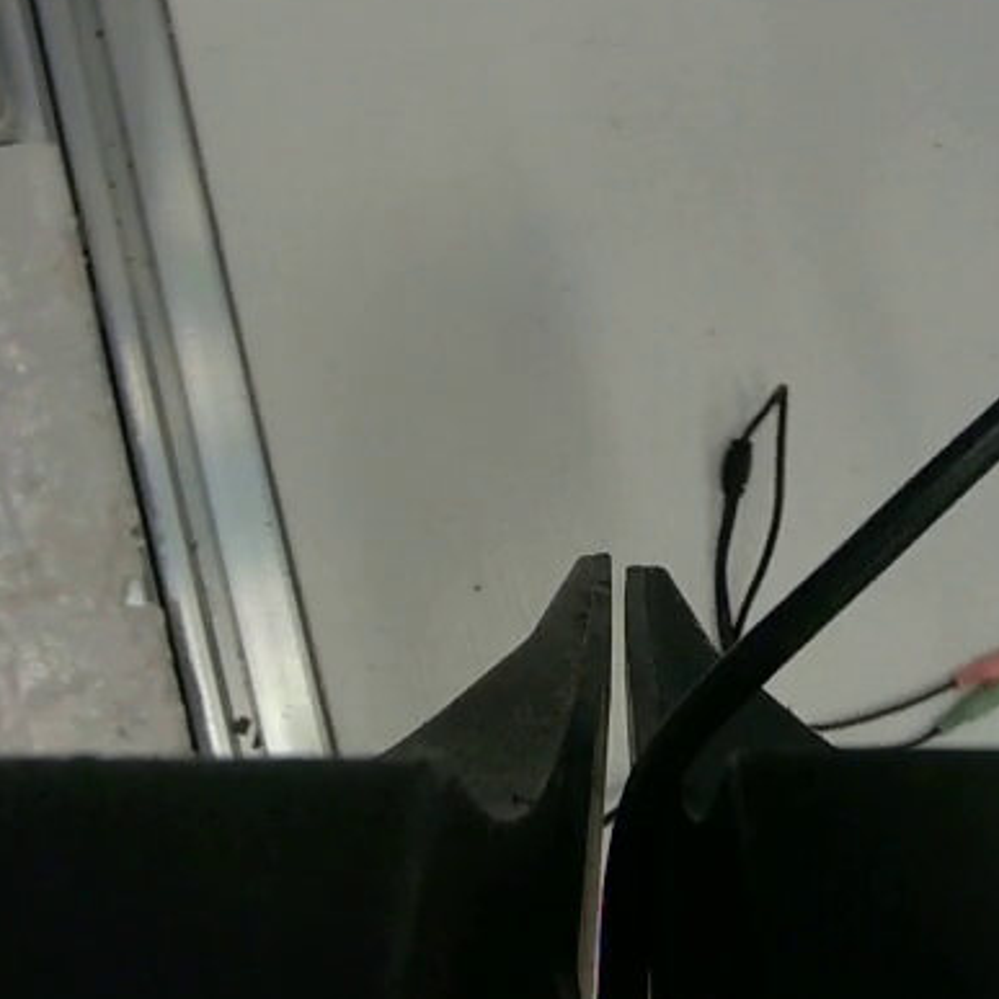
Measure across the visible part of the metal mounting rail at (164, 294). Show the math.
Physical size ≈ 3.8 cm
Edges: (102, 308), (226, 281)
Size in the image = √((226 − 102)² + (308 − 281)²) = 127 px
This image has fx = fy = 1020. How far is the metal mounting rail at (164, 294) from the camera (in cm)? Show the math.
Depth = focal length × physical size / size in the image = 1020 × 3.8 / 127 = 30.5 cm
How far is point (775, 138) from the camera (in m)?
0.401
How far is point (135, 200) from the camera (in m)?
0.324
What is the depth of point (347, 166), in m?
0.347
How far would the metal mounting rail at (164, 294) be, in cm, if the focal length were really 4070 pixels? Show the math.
Depth = focal length × physical size / size in the image = 4070 × 3.8 / 127 = 121.8 cm
